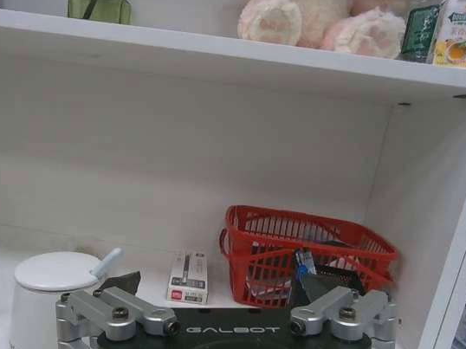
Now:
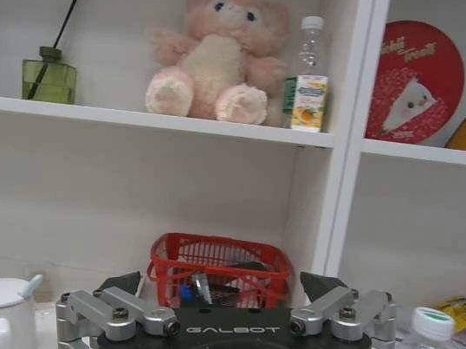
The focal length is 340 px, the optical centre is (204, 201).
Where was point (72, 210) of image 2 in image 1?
[119, 176]
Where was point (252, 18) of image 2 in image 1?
out of view
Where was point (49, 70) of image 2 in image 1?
[99, 5]
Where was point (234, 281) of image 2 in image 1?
[335, 261]
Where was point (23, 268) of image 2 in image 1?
[65, 243]
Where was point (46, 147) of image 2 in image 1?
[91, 101]
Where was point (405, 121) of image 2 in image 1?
out of view
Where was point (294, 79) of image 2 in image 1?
[428, 8]
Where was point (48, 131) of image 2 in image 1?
[95, 81]
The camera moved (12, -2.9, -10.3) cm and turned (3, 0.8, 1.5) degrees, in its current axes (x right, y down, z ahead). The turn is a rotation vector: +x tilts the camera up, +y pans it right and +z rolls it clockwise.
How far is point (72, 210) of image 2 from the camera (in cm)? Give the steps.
Match in image 1: (119, 176)
Lens distortion: small
Corrected for the turn = (119, 176) rotated by (-3, -0.8, -1.5) degrees = (114, 196)
Parallax in x = 114 − 72 = 42 px
Pixels from centre = 114 − 204 = -90 px
Depth = (focal length × move right − pixels from centre × move ahead) / parallax = (340 × 12 − (-90) × (-10.3)) / 42 = (4080 − 927) / 42 = 3153 / 42 = 75.1 cm
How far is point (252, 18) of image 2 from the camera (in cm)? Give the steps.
Match in image 1: out of view, so can't triangulate
Estimated depth ≈ 57.2 cm
